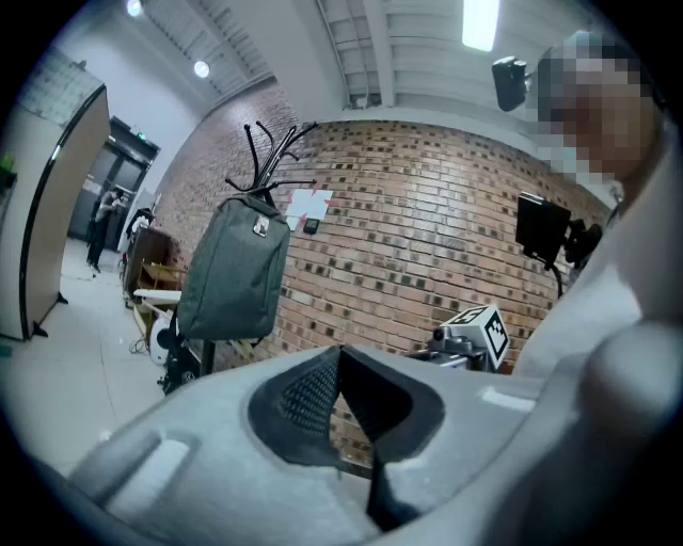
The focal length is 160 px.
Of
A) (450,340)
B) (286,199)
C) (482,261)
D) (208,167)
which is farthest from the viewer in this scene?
(208,167)

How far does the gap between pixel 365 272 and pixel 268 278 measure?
498 millimetres

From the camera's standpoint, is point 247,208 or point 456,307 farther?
point 456,307

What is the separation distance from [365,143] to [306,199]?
0.61 metres

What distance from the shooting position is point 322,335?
827 mm

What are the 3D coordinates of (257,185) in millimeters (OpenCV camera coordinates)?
(-319, -330, 525)

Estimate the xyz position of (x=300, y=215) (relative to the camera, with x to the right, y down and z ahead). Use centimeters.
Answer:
(-27.1, -36.5, 99.5)

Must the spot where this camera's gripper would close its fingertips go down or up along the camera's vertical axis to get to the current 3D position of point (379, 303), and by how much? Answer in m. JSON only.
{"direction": "down", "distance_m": 0.104}

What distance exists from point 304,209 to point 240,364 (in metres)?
1.15

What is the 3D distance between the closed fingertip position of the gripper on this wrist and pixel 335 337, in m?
0.76

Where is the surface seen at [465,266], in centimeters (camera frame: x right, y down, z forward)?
(63.0, -3.1, 70.5)

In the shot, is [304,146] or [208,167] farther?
[208,167]

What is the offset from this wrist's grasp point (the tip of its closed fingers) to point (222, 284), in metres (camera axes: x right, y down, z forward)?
(-0.314, -0.022, 0.246)

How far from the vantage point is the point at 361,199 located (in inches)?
35.69

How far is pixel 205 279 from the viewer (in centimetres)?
32.5

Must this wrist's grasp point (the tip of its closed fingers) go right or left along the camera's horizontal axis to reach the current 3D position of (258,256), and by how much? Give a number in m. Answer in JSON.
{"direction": "left", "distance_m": 0.250}

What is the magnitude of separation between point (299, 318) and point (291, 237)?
19.72 inches

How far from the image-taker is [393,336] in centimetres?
74.0

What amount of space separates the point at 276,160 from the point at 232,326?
63.7 centimetres

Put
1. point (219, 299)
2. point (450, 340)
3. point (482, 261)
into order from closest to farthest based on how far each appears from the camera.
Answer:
point (450, 340) < point (219, 299) < point (482, 261)

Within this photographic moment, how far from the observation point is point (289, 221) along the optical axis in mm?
1008

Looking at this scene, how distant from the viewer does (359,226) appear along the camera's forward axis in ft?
2.89

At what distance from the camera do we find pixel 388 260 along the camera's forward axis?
0.81 meters

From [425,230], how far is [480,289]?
0.42 m

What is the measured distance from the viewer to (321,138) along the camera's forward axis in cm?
110.4

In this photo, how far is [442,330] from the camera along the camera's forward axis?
20.1 centimetres

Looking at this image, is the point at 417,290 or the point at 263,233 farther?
the point at 417,290
